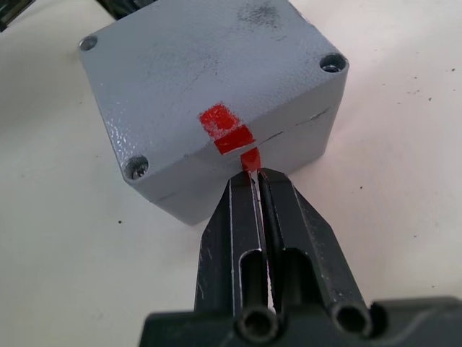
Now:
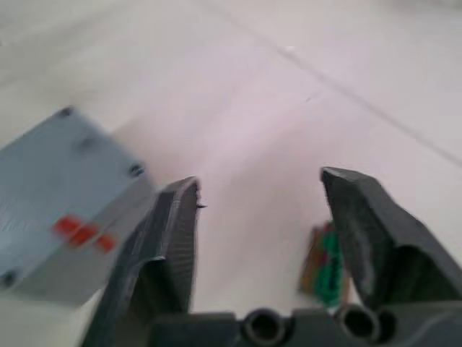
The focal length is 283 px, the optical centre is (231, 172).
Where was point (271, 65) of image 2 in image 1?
out of view
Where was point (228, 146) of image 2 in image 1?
[453, 62]
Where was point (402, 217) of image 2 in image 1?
on the gripper
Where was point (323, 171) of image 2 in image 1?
on the gripper
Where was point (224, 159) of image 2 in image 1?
[450, 79]
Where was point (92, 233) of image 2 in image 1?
moved
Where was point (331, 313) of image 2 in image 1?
on the gripper
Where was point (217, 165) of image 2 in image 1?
[439, 86]
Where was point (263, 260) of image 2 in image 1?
out of view
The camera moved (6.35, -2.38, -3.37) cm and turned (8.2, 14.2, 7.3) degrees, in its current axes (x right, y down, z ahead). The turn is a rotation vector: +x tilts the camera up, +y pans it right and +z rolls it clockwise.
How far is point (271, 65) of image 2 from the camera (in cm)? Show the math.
Same point in image 1: out of view, so can't triangulate
Estimated depth: about 23.1 cm
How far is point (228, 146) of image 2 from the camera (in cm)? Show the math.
Same point in image 1: (453, 62)
Lens distortion: small
With the camera's turn undone = (453, 62) rotated by (-8.2, -14.2, -7.3) degrees = (340, 99)
Parallax in x = 340 - 228 = 112 px
Pixels from centre = 340 - 231 = 109 px
Depth = (focal length * move right - pixels from centre * move ahead) / parallax = (283 * 6.35 - 109 * (-3.37)) / 112 = (1797.05 - (-367.33)) / 112 = 2164.38 / 112 = 19.3 cm
